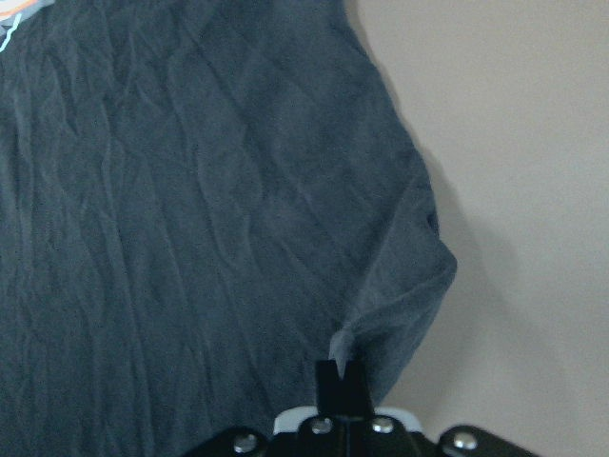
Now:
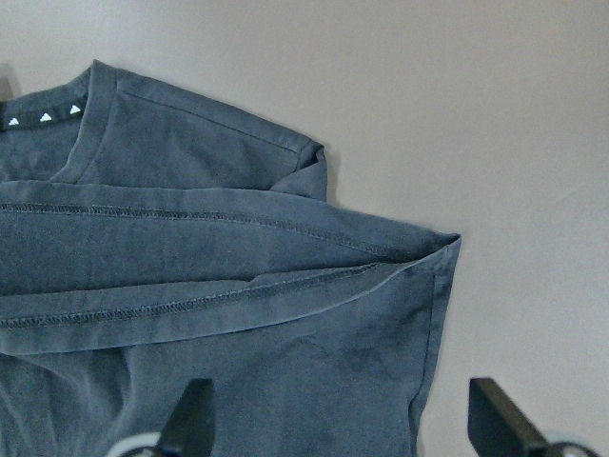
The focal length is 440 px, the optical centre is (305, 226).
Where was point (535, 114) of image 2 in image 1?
out of view
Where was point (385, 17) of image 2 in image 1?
out of view
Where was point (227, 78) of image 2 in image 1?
out of view
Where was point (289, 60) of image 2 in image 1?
out of view
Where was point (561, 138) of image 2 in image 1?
out of view
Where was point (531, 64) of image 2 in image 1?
out of view
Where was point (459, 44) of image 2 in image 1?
out of view
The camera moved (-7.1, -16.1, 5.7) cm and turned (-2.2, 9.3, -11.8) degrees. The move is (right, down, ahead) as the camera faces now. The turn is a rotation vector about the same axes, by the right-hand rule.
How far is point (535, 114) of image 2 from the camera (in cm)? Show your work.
Same point in image 1: out of view, so can't triangulate
Estimated depth ~ 27.3 cm
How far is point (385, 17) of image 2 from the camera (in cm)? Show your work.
Same point in image 1: out of view, so can't triangulate
Estimated depth ~ 29.6 cm
